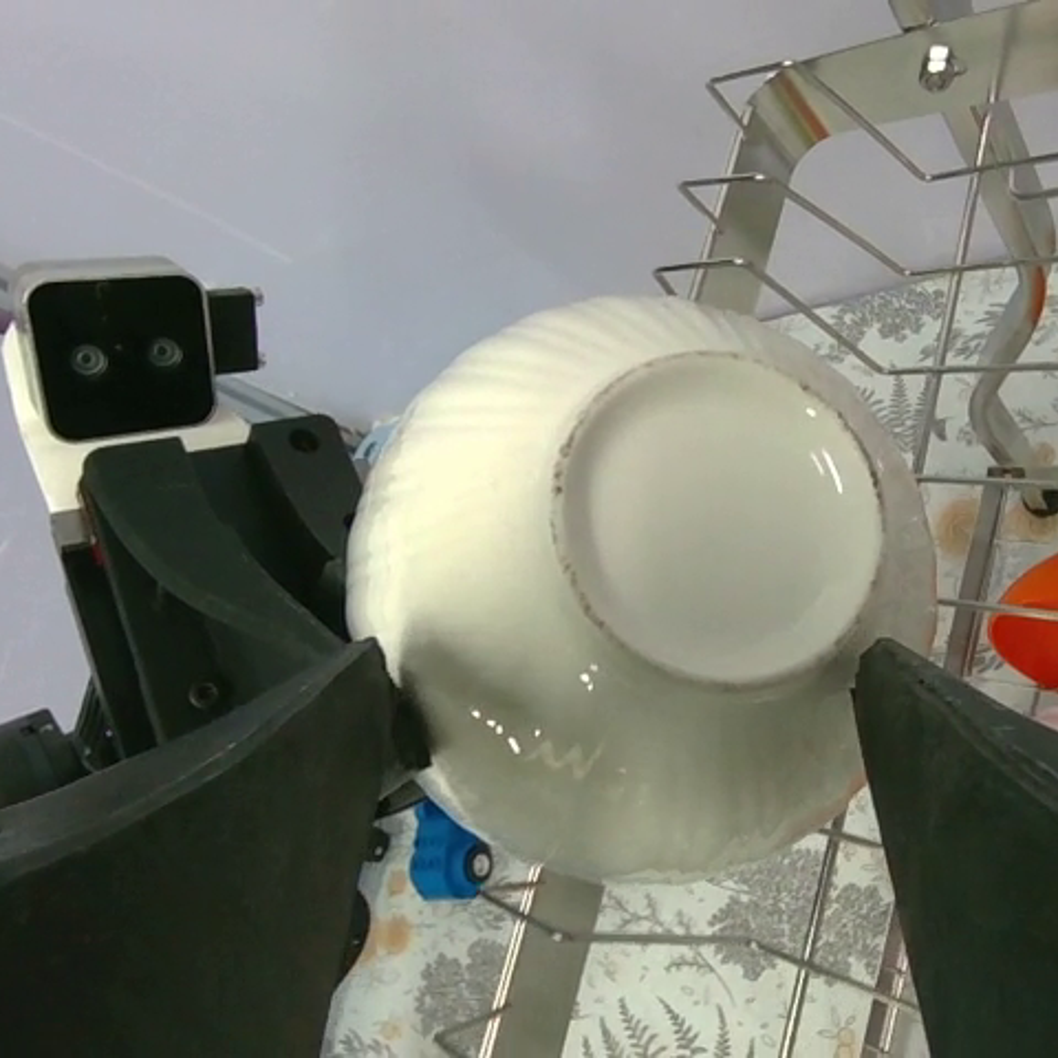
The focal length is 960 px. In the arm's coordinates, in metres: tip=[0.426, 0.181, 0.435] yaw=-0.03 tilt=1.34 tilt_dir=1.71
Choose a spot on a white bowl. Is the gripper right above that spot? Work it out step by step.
White bowl: at (646, 552)
Where the gripper would land: (621, 657)
Gap right in the picture ~ 0.009 m
Gap up in the picture ~ 0.014 m
Picture right, in the arm's axes = (cos(yaw), sin(yaw)) = (cos(-0.03), sin(-0.03)) = (1.000, -0.030)
Picture up, in the arm's axes = (-sin(yaw), cos(yaw)) = (0.030, 1.000)
Move = gap right * picture right + gap up * picture up = 0.009 * (1.000, -0.030) + 0.014 * (0.030, 1.000) = (0.009, 0.014) m
New position = tip + move = (0.426, 0.181) + (0.009, 0.014) = (0.435, 0.195) m
Distance to move = sqrt(0.009**2 + 0.014**2) = 0.017 m
Lined up (within 0.02 m)? 0.017 < 0.02, so yes
